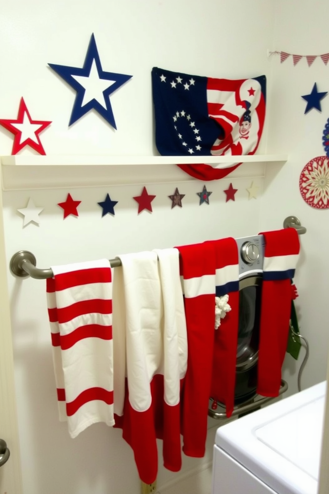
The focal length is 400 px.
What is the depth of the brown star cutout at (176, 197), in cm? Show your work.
Edge pixels: (176, 187), (176, 206)
Real size: about 7.0 cm
Apparent size = 206 - 187 = 19 px
Distance from the camera = focal length * real size / apparent size = 400 * 7.0 / 19 = 147.4 cm
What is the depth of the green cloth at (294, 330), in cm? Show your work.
Edge pixels: (293, 301), (288, 353)
Real size: about 20.7 cm
Apparent size = sqrt((293 - 288)^2 + (353 - 301)^2) = 52 px
Distance from the camera = focal length * real size / apparent size = 400 * 20.7 / 52 = 159.2 cm
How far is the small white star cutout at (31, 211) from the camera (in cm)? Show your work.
Edge pixels: (30, 198), (30, 223)
Real size: about 7.5 cm
Apparent size = 223 - 198 = 25 px
Distance from the camera = focal length * real size / apparent size = 400 * 7.5 / 25 = 120.0 cm
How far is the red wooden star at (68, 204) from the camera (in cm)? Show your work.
Edge pixels: (68, 193), (68, 216)
Real size: about 7.2 cm
Apparent size = 216 - 193 = 23 px
Distance from the camera = focal length * real size / apparent size = 400 * 7.2 / 23 = 125.2 cm
